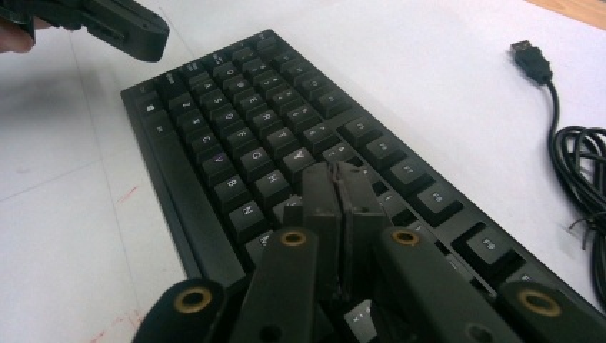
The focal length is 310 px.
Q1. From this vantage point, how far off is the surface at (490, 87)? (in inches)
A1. 9 in.

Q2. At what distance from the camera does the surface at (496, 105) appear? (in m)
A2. 0.21 m.

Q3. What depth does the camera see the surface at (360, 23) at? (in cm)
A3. 28 cm.

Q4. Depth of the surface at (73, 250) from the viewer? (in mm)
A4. 165 mm.

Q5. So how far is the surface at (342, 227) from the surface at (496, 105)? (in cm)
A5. 19 cm.

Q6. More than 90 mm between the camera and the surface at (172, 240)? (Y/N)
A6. Y.

